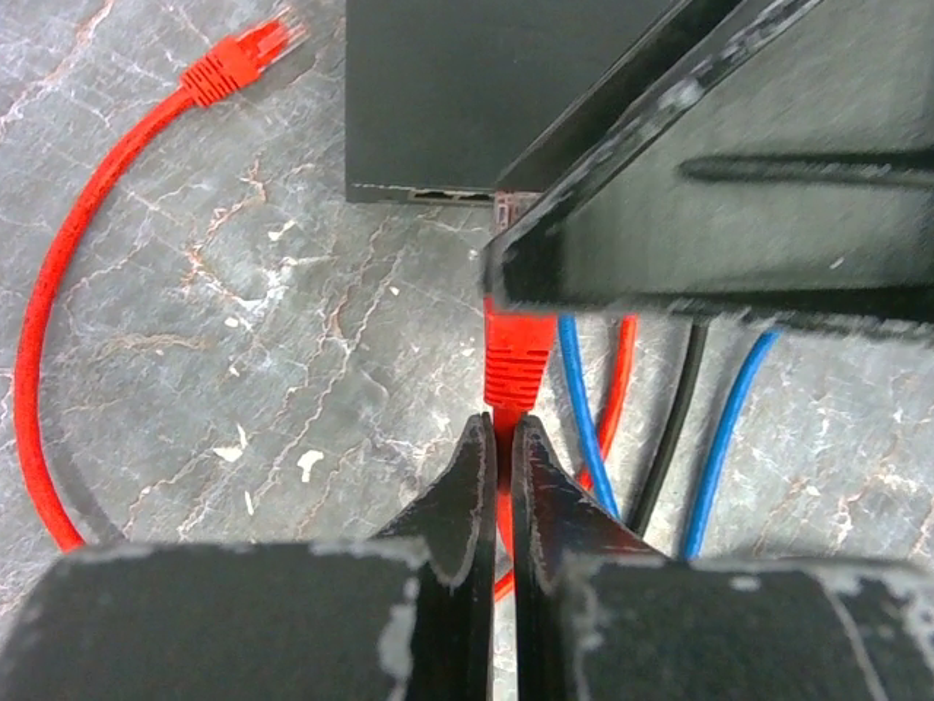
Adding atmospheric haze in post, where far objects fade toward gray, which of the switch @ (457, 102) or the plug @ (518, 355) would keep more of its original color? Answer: The plug
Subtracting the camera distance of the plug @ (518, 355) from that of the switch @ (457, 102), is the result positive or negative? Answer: Positive
